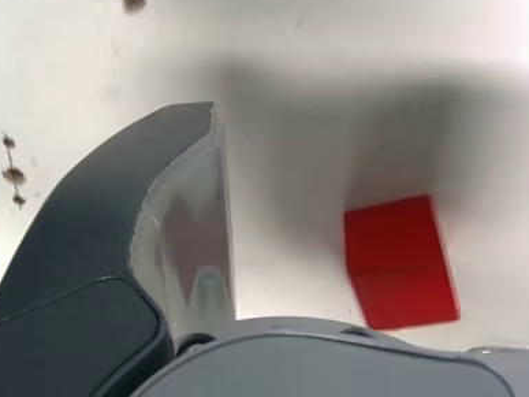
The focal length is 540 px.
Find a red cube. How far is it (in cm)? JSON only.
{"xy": [401, 260], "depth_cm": 20.9}
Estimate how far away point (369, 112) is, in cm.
21.8
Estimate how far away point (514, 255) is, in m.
0.250
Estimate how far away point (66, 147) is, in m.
0.252
